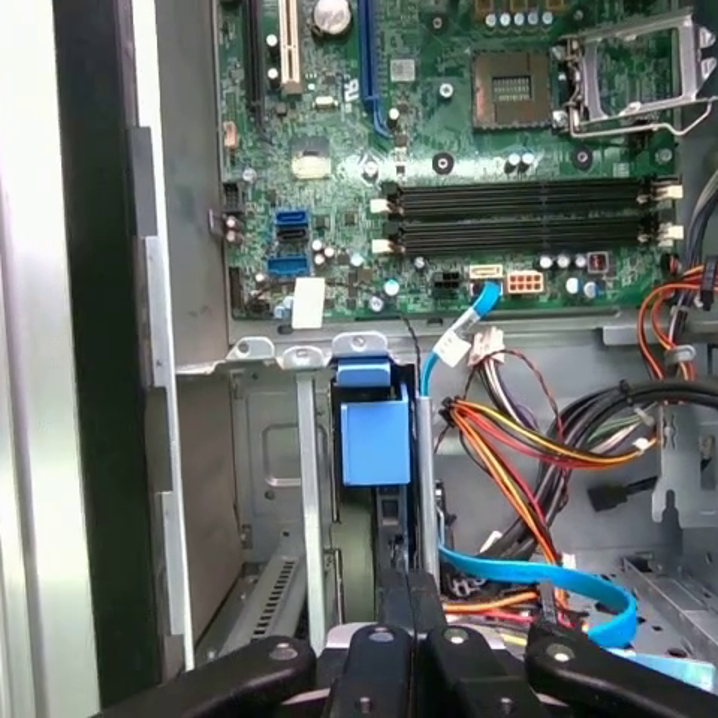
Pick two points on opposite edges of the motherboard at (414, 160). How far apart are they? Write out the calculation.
Physical size ≈ 24.4 cm
Edges: (222, 160), (675, 160)
Apparent size = 675 − 222 = 453 px
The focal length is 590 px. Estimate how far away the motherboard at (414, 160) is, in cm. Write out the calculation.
Depth = focal length × physical size ÷ apparent size = 590 × 24.4 ÷ 453 = 31.8 cm
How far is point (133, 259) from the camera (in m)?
0.170
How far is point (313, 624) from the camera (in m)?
0.192
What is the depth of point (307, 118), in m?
0.319
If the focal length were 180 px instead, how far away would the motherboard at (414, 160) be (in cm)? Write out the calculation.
Depth = focal length × physical size ÷ apparent size = 180 × 24.4 ÷ 453 = 9.7 cm
